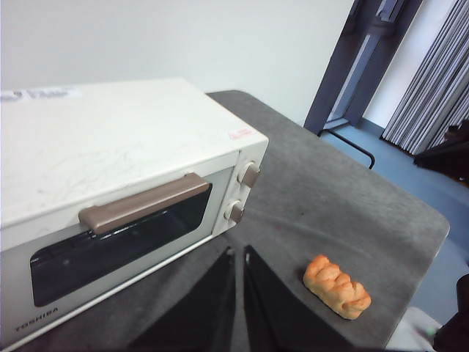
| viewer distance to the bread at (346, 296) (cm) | 50.4 |
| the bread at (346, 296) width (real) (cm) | 5.5 |
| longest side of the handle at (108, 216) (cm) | 13.3 |
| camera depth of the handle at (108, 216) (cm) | 29.4 |
